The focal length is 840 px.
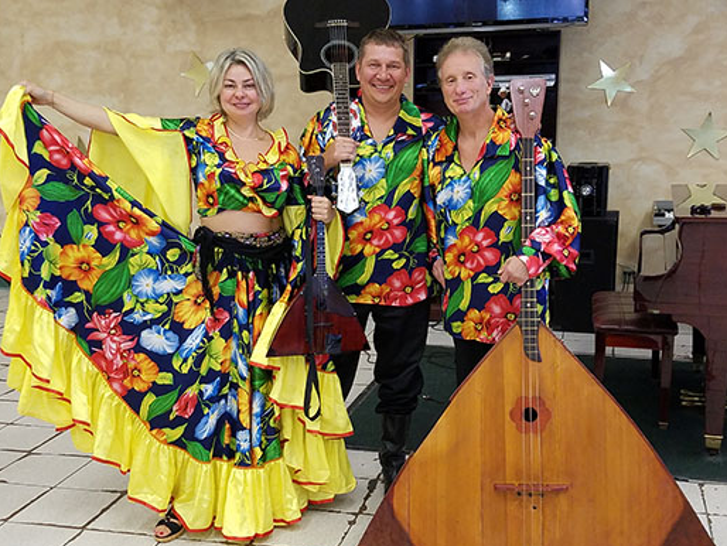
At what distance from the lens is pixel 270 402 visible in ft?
8.44

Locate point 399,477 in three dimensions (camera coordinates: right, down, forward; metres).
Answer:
(0.10, 0.57, 2.32)

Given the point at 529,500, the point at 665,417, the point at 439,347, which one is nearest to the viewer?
the point at 529,500

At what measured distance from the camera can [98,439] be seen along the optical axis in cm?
257

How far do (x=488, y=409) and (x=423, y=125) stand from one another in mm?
891

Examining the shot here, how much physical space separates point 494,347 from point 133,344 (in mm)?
1089

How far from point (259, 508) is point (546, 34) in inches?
143

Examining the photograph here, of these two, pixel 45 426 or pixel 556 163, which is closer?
pixel 556 163

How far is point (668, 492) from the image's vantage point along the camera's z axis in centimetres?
226

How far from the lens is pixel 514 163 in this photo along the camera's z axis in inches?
94.6

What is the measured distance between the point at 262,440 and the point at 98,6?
4.42 meters

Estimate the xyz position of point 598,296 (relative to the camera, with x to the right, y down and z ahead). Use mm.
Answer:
(1075, 107, 3826)

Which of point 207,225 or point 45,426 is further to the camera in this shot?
point 45,426

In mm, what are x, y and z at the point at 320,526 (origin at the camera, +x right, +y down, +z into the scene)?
(-136, 803, 2655)

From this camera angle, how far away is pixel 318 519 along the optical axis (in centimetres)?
270

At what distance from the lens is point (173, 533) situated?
2603 mm

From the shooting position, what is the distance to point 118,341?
2.56 m

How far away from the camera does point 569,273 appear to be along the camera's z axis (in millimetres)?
2413

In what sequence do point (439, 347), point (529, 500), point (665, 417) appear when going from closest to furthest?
point (529, 500) < point (665, 417) < point (439, 347)

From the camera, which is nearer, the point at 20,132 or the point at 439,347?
the point at 20,132

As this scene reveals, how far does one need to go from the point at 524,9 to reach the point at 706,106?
4.14ft

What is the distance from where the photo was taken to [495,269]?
247 cm

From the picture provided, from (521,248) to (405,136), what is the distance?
51cm
